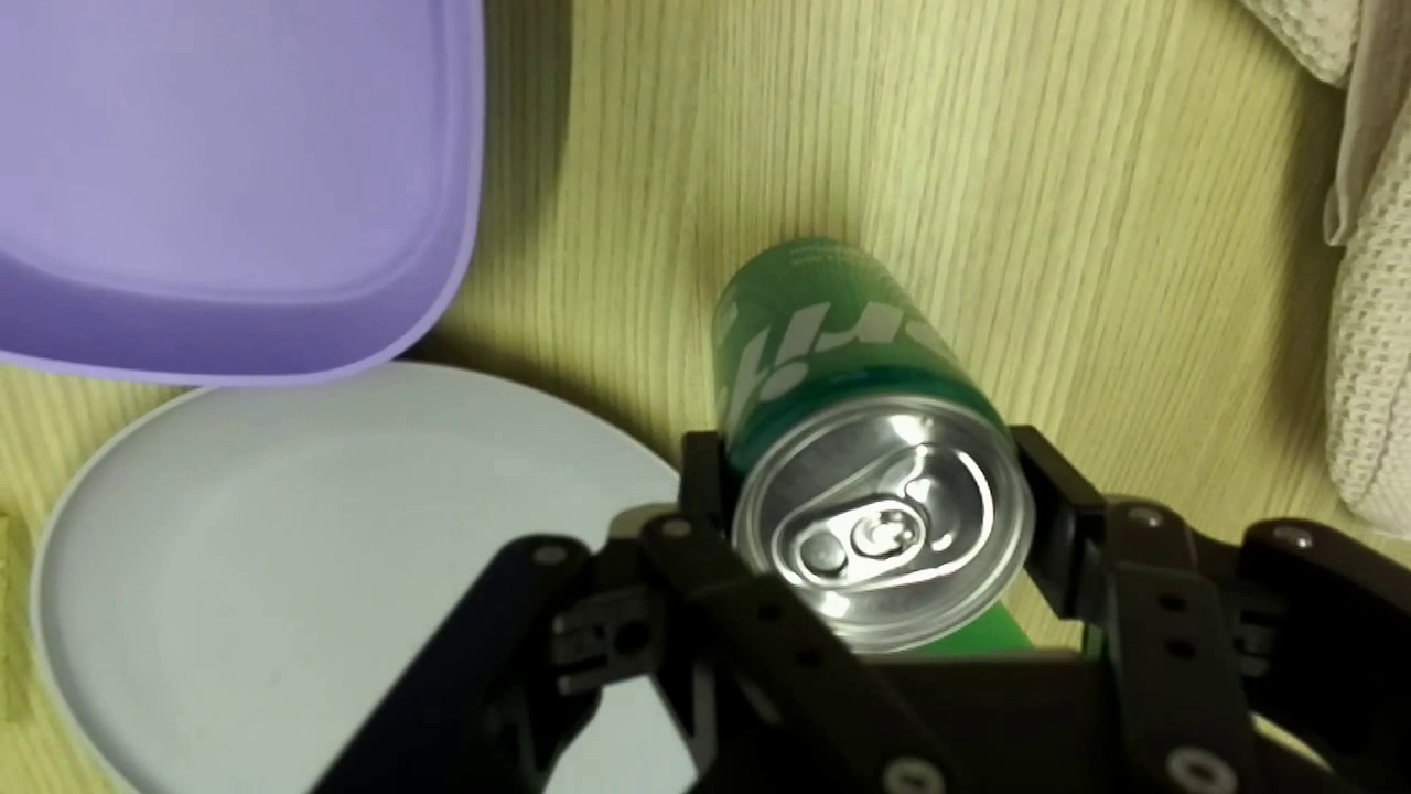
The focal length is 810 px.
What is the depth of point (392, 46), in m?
0.221
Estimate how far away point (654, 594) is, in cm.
11.6
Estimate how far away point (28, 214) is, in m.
0.235
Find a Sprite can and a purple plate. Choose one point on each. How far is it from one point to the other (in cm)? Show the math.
Sprite can: pixel (884, 514), depth ≈ 13.9 cm
Purple plate: pixel (243, 139), depth ≈ 23.0 cm
Offset across the image ≈ 18.8 cm
Depth offset = 23.0 - 13.9 = 9.1 cm
Straight-line distance = √(offset across the image² + depth offset²) = √(18.8² + 9.1²) = 20.9 cm
